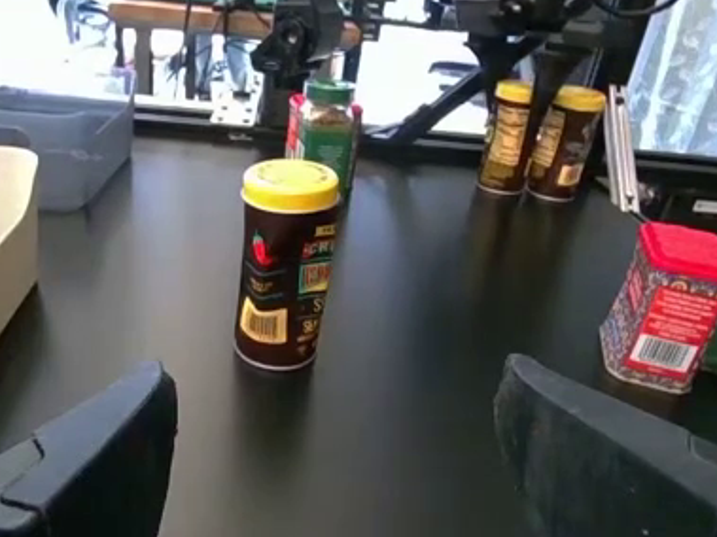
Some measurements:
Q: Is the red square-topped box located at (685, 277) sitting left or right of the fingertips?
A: Right
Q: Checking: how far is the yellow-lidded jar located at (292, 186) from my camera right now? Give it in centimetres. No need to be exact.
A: 31 cm
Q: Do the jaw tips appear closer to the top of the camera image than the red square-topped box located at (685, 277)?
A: No
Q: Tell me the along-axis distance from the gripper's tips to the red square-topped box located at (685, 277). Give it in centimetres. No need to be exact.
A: 22 cm
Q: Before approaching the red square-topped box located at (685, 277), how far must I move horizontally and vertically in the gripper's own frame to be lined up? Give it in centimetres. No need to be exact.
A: Right 21 cm, then down 5 cm
